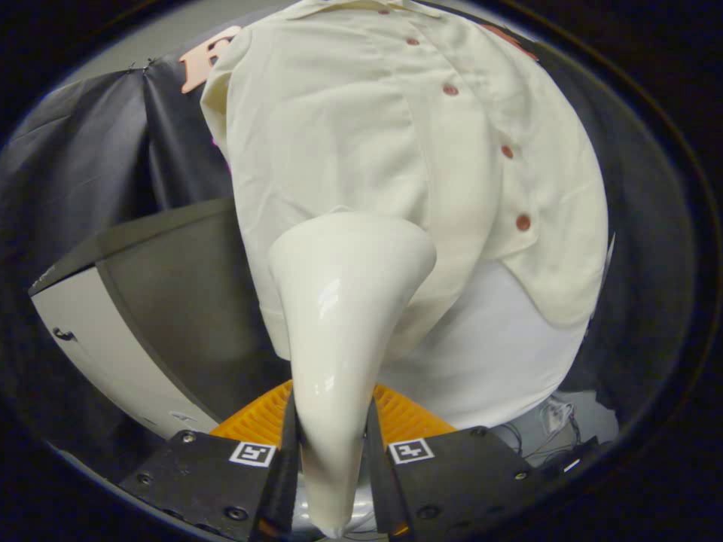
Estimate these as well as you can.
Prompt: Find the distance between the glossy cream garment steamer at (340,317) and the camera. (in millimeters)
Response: approx. 111 mm

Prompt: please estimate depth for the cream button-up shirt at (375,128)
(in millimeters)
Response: approx. 155 mm

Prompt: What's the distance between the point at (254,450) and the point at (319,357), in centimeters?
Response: approx. 5.7 cm

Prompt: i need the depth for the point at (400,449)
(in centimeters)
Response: approx. 5.9 cm

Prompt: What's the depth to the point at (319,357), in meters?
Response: approx. 0.105 m

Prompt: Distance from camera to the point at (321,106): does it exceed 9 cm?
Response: yep

